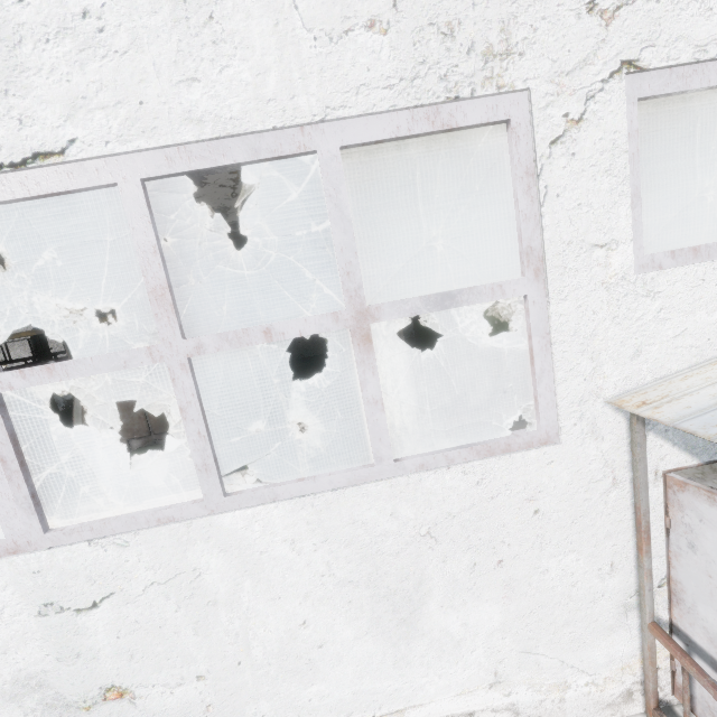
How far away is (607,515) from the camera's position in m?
2.88

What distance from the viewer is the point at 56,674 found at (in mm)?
2734

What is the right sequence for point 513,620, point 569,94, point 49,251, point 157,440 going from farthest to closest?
point 49,251, point 157,440, point 513,620, point 569,94

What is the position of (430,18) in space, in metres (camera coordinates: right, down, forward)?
(0.45, -2.12, 2.24)

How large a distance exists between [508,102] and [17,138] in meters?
3.09

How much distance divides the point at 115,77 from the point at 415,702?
506 centimetres

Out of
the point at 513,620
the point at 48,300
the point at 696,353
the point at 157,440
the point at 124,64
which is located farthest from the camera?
the point at 48,300

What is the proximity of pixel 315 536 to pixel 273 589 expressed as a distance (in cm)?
54

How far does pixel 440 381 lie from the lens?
14164 mm

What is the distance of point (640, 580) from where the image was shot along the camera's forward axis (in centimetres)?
291

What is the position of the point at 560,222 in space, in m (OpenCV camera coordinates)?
(1.41, -0.95, 2.49)

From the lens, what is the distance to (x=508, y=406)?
10805 mm

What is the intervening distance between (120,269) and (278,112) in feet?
53.3

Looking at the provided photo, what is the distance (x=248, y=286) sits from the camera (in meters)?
19.9

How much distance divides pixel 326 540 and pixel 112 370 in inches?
77.3

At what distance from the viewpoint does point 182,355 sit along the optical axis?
8.12 ft

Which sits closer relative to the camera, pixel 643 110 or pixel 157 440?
pixel 643 110

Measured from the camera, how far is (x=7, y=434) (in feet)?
8.09

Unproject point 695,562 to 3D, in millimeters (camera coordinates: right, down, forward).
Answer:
(2614, 1587, 2783)

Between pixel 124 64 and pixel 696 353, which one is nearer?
pixel 124 64

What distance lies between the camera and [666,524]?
2926 millimetres

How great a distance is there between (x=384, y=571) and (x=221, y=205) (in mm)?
9366

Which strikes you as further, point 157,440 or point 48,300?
point 48,300
